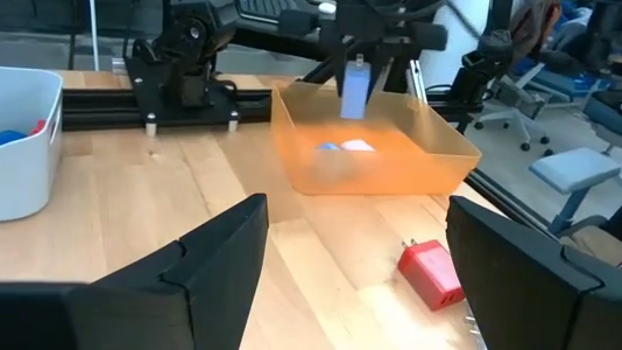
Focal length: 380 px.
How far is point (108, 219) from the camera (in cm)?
33.9
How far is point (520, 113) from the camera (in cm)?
349.7
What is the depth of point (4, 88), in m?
0.36
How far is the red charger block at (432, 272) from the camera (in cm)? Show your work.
Actual span ≈ 6.4 cm
Edge pixels: (411, 245), (456, 302)
Span in pixels = sqrt((456 - 411)^2 + (302 - 245)^2) = 73 px
Depth = focal length * actual span / span in pixels = 380 * 6.4 / 73 = 33.3 cm
